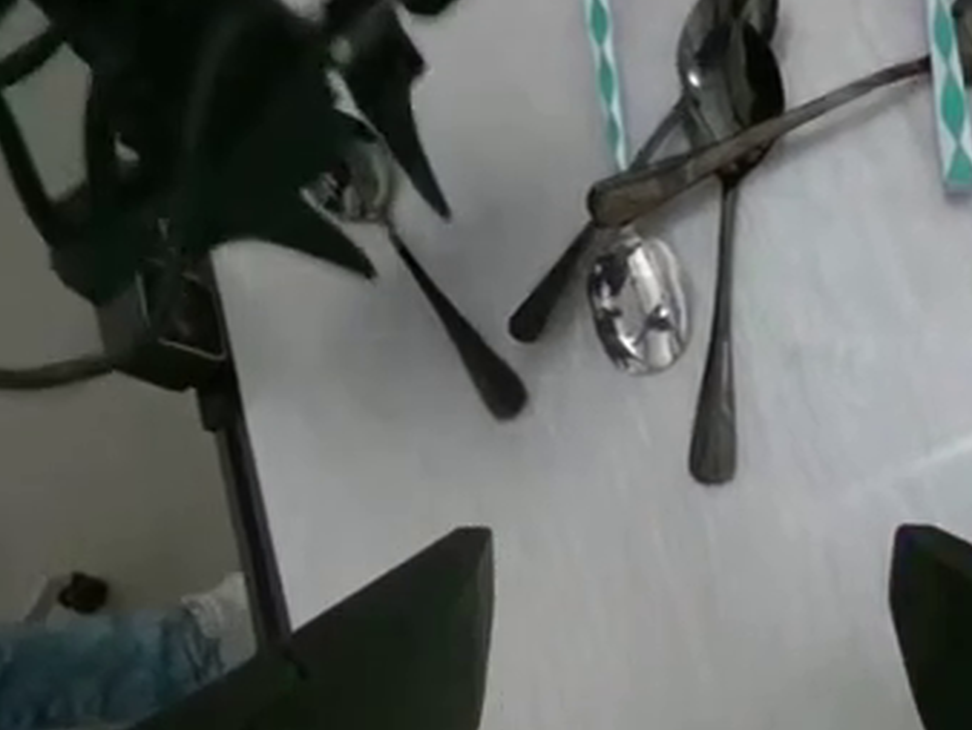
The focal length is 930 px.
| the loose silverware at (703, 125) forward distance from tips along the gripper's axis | 27.1 centimeters |
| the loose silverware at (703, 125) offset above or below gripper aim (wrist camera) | 3.0 centimeters up |
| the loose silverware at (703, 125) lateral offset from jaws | 2.8 centimeters right |
